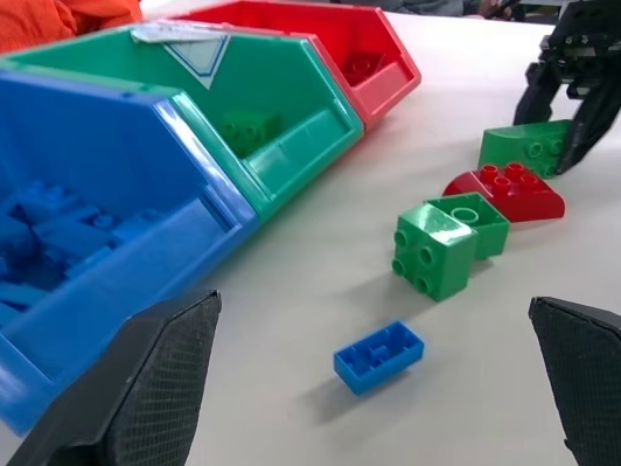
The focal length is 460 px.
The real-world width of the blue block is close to 18 mm.
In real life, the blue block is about 33 mm long.
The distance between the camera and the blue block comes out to 172 mm.
